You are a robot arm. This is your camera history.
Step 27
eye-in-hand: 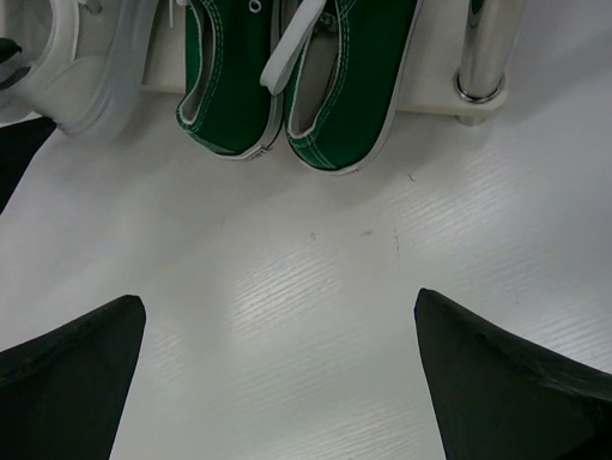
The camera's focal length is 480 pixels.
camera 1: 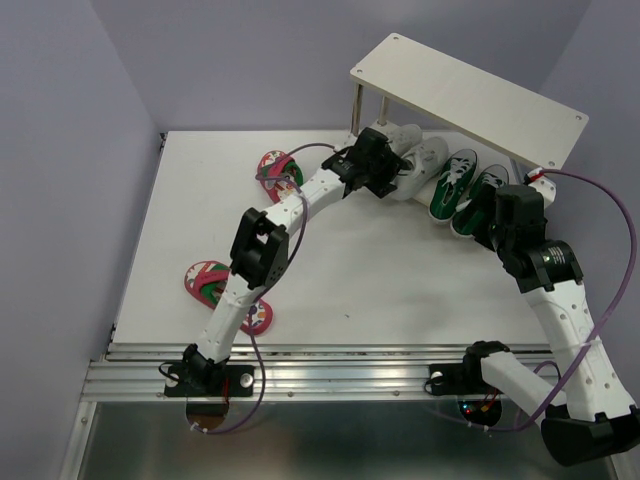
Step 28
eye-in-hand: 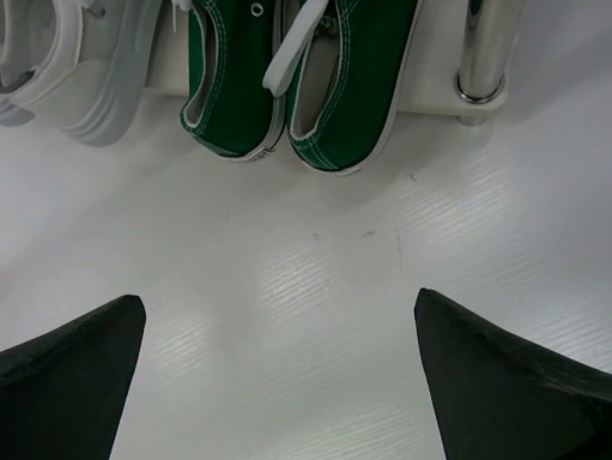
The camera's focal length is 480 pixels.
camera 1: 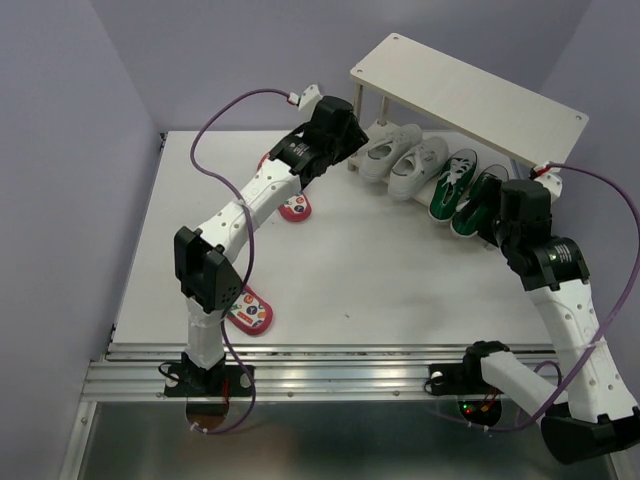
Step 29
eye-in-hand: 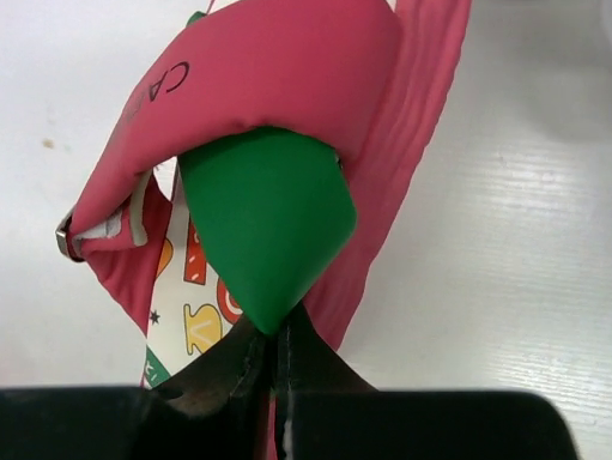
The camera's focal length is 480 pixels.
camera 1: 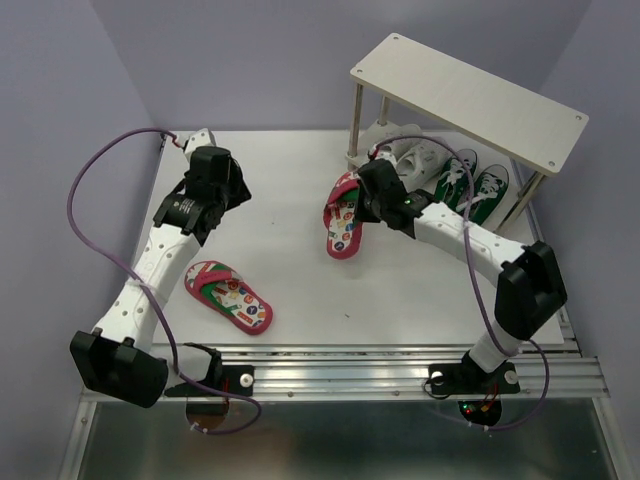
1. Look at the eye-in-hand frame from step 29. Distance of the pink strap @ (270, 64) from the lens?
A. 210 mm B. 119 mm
B
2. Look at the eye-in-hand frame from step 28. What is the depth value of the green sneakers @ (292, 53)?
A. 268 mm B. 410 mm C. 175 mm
A
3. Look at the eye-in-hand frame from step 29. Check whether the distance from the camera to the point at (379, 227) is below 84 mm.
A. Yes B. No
B
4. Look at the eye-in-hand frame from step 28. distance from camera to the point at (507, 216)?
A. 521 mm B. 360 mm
B
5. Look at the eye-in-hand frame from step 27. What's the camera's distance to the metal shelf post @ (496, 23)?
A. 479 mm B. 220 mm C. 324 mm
B
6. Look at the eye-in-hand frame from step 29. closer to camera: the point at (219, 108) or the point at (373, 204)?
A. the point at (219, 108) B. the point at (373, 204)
A
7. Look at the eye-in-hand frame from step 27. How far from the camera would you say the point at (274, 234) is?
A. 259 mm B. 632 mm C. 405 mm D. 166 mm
C
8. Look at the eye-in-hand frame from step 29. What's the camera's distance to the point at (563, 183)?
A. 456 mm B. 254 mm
B
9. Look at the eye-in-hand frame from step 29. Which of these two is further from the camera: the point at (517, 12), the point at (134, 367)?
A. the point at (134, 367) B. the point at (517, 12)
A
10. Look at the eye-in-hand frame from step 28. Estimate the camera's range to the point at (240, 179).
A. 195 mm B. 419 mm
B
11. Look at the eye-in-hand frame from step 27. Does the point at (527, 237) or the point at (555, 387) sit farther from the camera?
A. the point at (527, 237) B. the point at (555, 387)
A
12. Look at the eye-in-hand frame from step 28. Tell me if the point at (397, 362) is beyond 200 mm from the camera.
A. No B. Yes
B
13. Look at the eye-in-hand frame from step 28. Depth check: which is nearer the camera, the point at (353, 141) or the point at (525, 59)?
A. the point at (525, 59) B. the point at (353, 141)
B
